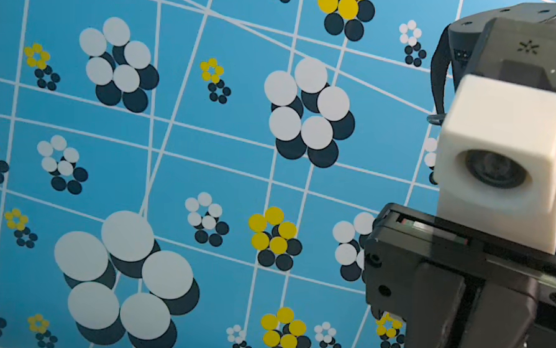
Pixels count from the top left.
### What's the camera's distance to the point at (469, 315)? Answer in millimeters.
141 mm.

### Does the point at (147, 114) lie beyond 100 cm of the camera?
No.

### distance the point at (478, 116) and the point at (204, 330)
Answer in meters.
0.723 m.

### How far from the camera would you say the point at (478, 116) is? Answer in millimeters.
100 mm.

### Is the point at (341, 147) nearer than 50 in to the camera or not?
Yes.

